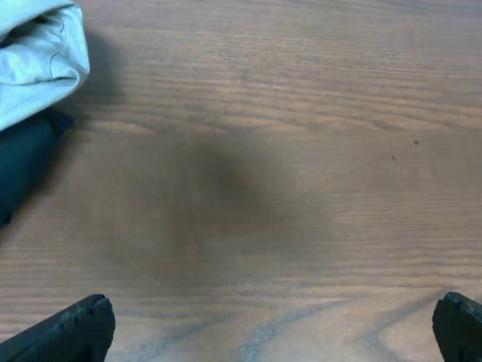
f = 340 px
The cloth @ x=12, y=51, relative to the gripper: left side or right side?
left

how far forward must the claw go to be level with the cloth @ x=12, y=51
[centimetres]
18

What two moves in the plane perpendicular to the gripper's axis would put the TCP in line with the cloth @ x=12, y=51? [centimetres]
left 18, up 6

